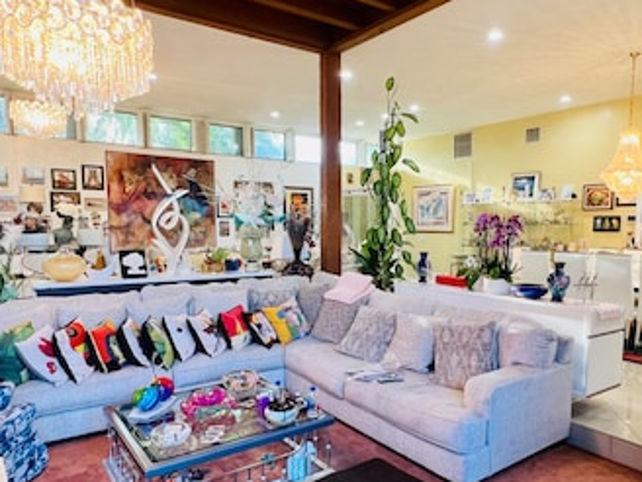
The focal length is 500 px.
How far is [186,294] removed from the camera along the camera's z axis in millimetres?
4016

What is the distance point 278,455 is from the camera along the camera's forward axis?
275 centimetres

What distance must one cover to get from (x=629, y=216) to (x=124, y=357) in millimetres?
6443

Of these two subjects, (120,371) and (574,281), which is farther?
(574,281)

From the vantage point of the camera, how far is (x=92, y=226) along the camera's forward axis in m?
8.23

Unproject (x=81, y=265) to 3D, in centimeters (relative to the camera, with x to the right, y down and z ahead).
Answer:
(-183, 23, 430)

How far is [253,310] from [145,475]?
6.72 feet

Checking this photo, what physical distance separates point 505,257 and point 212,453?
268 centimetres

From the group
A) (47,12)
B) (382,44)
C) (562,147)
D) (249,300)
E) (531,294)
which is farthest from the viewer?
(562,147)

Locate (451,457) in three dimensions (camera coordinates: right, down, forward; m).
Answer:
(0.68, 1.11, 2.41)

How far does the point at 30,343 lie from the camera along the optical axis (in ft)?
10.7

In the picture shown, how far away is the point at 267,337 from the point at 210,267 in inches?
50.5

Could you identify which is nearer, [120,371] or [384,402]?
[384,402]

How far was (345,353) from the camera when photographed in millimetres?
3649

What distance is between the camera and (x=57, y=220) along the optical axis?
711cm

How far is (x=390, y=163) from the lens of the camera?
14.0 feet

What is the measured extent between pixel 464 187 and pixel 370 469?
727 centimetres

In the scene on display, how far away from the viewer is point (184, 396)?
121 inches

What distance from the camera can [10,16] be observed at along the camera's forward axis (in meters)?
2.97

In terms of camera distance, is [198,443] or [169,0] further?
[169,0]

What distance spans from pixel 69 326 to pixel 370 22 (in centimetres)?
323

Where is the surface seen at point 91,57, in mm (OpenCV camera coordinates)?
(-1237, -997, 3135)

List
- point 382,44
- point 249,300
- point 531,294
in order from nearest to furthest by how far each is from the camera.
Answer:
point 531,294 < point 249,300 < point 382,44
